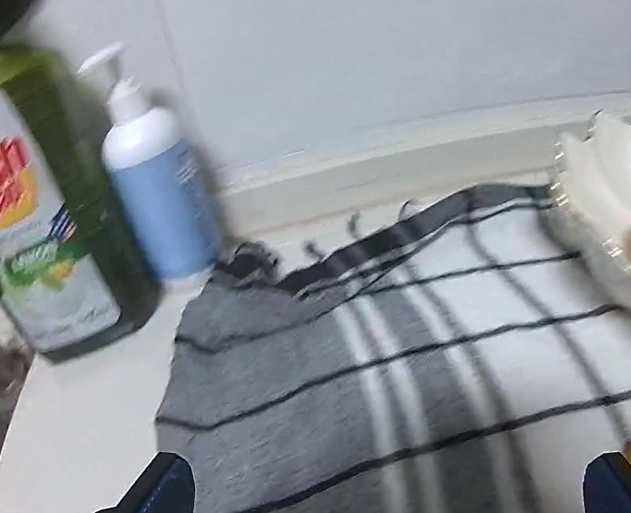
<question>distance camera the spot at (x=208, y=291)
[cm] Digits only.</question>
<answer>33.6</answer>
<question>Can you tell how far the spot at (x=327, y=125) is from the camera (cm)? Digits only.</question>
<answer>39.3</answer>
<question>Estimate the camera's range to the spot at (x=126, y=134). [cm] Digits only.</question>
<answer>30.9</answer>
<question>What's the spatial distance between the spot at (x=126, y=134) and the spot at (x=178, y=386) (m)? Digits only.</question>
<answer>0.167</answer>
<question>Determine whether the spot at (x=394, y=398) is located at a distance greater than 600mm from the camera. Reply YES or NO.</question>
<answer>NO</answer>
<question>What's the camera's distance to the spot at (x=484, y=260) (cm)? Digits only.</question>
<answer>31.8</answer>
